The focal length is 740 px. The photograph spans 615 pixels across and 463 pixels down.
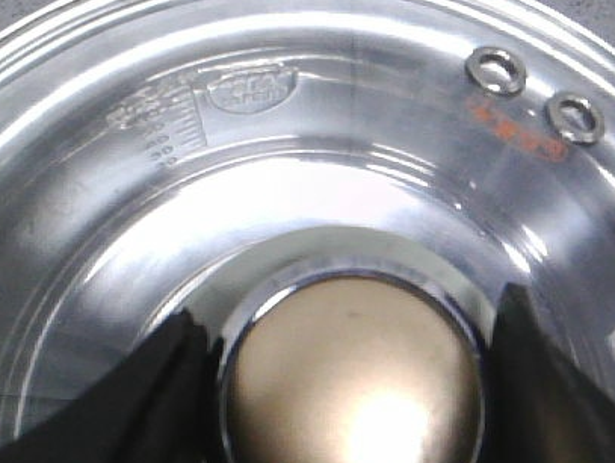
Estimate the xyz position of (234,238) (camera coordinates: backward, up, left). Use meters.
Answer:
(-0.248, -0.002, 0.024)

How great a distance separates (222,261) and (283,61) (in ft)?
0.241

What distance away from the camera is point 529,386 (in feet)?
0.330

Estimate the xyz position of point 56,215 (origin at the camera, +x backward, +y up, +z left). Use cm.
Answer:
(-21.4, 0.5, 7.0)

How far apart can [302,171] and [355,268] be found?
137 mm

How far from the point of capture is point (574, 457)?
0.085m

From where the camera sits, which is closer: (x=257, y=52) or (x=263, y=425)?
(x=263, y=425)

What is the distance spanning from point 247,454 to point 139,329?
0.472ft

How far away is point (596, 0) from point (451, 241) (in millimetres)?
193

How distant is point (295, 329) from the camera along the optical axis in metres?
0.110

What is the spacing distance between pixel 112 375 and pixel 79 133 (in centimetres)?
12.2

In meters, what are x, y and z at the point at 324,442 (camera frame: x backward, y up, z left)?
(-0.104, -0.029, -0.002)

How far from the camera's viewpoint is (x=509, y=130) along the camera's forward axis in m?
0.210

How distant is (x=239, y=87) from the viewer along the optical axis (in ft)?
0.701

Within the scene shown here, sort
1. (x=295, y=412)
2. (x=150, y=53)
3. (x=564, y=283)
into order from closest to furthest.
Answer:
(x=295, y=412)
(x=150, y=53)
(x=564, y=283)

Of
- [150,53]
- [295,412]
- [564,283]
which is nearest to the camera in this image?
[295,412]

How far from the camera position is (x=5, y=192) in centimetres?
19.8

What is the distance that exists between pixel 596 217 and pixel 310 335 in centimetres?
12.8

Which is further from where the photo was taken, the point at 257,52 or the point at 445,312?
the point at 257,52

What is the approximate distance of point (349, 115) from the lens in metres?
0.230

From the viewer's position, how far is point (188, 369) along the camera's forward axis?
10.4 cm

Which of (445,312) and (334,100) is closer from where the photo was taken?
(445,312)

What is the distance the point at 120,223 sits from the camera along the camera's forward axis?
0.233 meters
